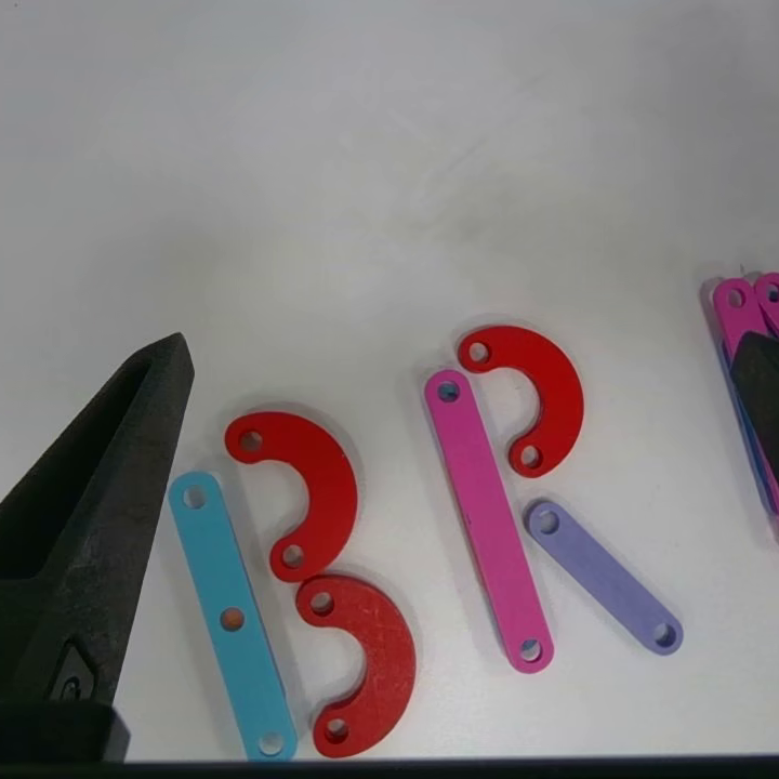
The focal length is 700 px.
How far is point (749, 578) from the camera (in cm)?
31.5
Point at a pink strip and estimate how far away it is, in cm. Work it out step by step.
Location: (470, 463)
Opposite edges: (441, 370), (535, 671)
Size in the image = √((535 - 441)² + (671 - 370)²) = 315 px
Physical size ≈ 13.2 cm
Distance from the camera = focal length · physical size / size in the image = 700 · 13.2 / 315 = 29.3 cm
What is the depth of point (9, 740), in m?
0.06
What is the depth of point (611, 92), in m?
0.34
